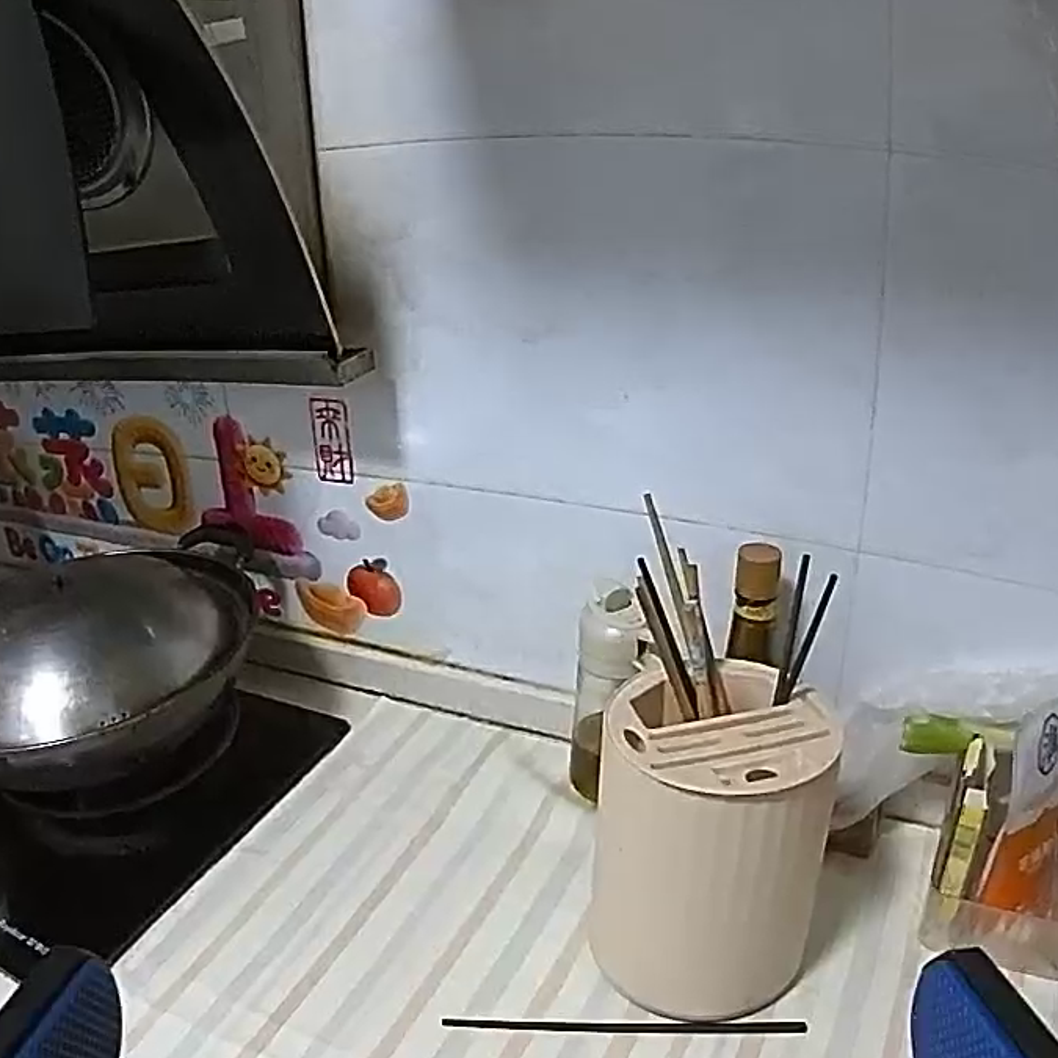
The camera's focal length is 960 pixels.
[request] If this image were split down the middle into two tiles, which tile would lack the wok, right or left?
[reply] Right
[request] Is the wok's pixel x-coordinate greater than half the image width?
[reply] No
